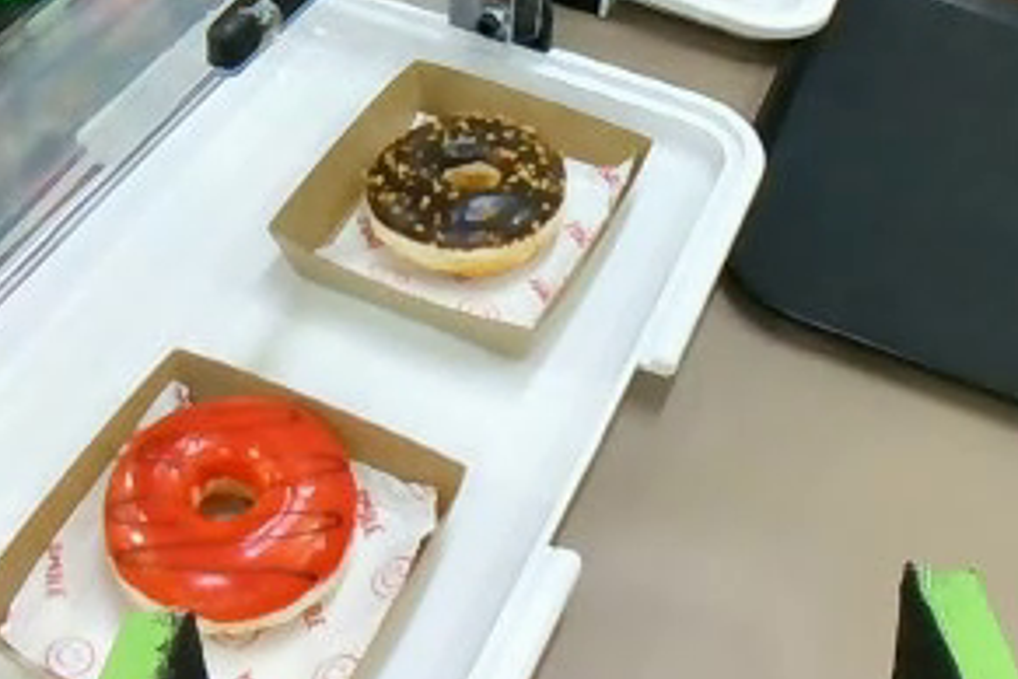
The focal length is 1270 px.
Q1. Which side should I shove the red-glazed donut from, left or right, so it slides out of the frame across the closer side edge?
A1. Right.

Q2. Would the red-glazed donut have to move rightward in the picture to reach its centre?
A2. Yes.

